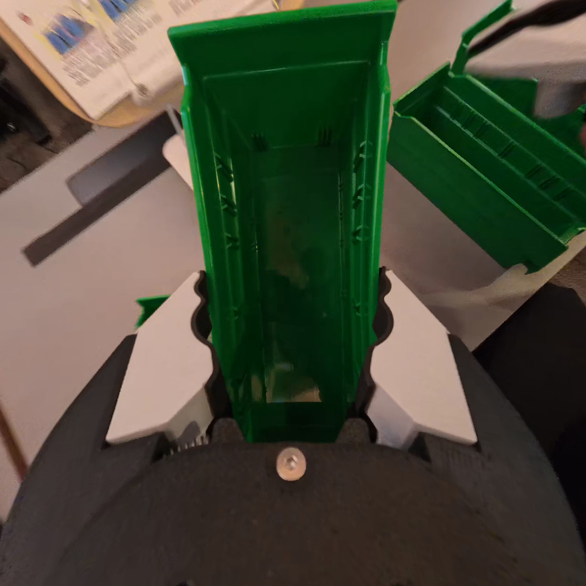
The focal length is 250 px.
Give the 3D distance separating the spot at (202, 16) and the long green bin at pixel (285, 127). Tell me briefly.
Approximately 23.6cm.
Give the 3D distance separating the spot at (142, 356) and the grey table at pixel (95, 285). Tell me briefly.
Approximately 45.1cm.
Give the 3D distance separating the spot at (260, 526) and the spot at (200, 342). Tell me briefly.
Approximately 5.3cm.
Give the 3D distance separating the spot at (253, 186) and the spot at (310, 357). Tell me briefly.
Approximately 15.5cm.
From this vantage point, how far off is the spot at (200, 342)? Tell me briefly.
About 8.2cm.
